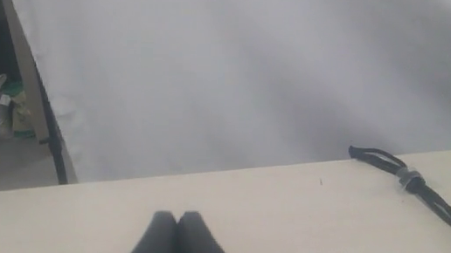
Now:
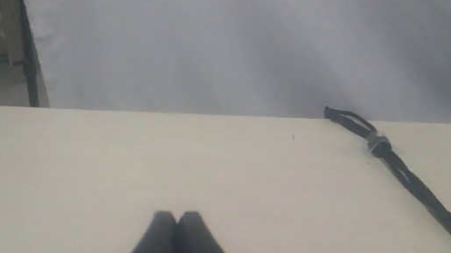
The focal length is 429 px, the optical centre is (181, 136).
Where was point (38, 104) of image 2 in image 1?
[65, 177]
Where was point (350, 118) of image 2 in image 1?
[376, 155]
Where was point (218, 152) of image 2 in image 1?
[245, 208]
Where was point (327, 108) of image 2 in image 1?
[351, 148]
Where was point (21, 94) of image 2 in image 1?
[49, 167]
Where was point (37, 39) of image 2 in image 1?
[58, 117]
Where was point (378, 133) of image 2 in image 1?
[409, 169]
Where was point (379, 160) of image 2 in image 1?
[415, 196]
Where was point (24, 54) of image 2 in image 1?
[48, 132]
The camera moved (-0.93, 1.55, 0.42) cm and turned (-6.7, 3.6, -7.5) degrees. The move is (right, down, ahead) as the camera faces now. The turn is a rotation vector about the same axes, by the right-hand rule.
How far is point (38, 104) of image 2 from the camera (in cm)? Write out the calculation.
Same point in image 1: (65, 177)
Lens distortion: small
With the camera's turn undone = (65, 177) rotated by (6.7, -3.6, 7.5) degrees = (35, 110)
Disparity in y = 110 - 104 = 6 px, too small to triangulate
Estimated depth ~ 100.9 cm
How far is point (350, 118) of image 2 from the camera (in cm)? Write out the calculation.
Same point in image 1: (376, 155)
Lens distortion: small
With the camera's turn undone = (376, 155) rotated by (6.7, -3.6, 7.5) degrees = (343, 128)
Disparity in y = 128 - 118 = 10 px
Pixels from centre = 128 - 136 = -8 px
Depth = (focal length * move down - pixels from centre * move ahead) / disparity = (429 * 1.55 - (-8) * 0.42) / 10 = (664.95 - (-3.36)) / 10 = 668.31 / 10 = 66.8 cm
